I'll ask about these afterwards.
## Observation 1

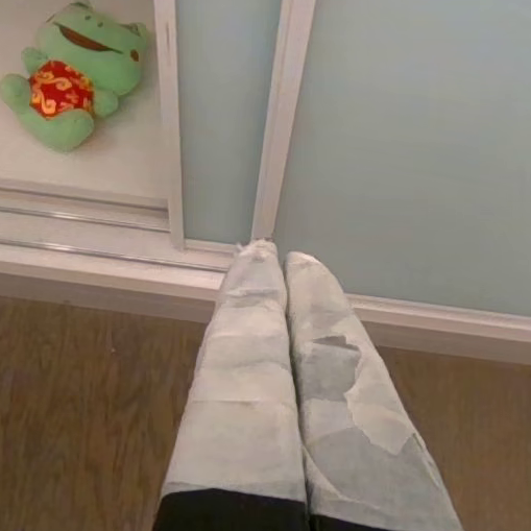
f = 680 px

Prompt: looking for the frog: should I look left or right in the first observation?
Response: left

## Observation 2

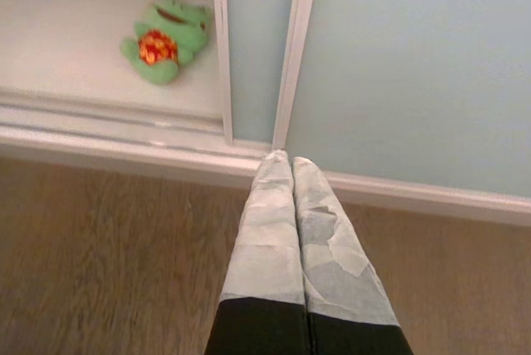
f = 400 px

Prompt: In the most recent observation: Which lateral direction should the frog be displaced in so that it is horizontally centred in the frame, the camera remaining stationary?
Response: right

